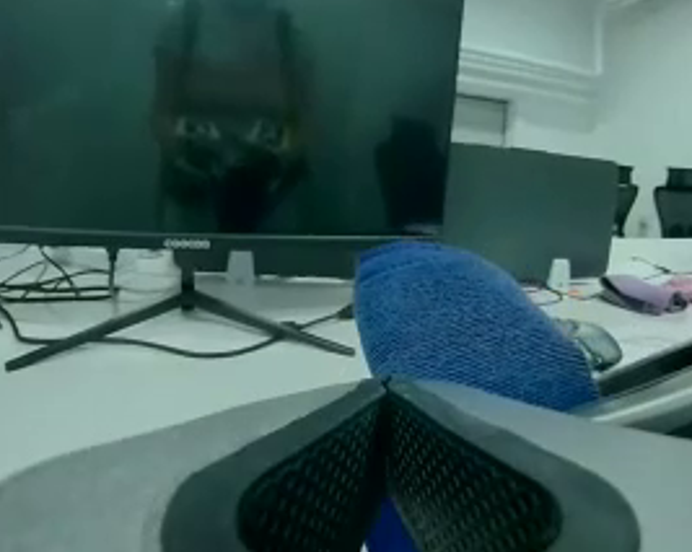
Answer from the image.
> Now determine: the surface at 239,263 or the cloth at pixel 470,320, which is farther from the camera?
the surface at 239,263
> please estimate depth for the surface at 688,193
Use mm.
2120 mm
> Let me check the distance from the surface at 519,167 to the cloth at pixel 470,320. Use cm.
56.9 cm
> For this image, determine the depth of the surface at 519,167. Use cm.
60.9 cm
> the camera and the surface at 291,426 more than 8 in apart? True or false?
false
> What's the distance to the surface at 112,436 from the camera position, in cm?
26.3 cm
